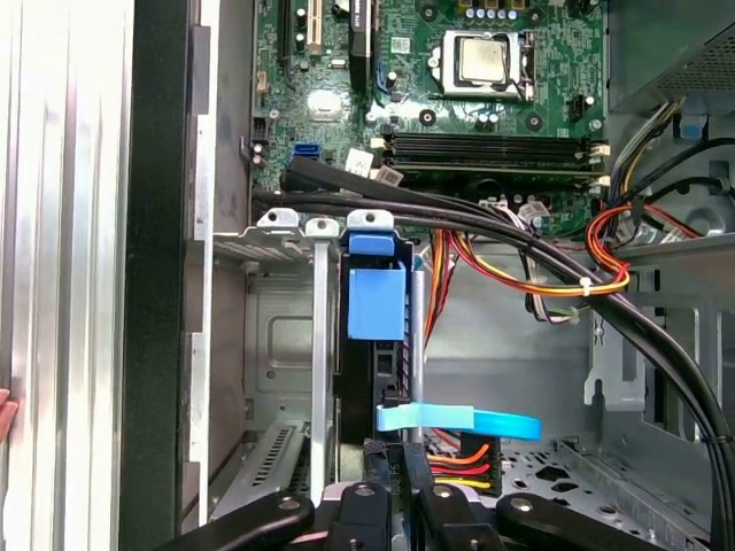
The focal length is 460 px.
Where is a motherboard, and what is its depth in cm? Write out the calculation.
Position in the image: (465, 98)
Edge pixels: (254, 117), (603, 117)
Size in pixels = 603 - 254 = 349 px
True size ~ 24.4 cm
Distance from the camera = focal length * true size / size in pixels = 460 * 24.4 / 349 = 32.2 cm
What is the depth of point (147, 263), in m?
0.150
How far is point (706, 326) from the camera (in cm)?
22.2
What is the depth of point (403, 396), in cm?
17.5
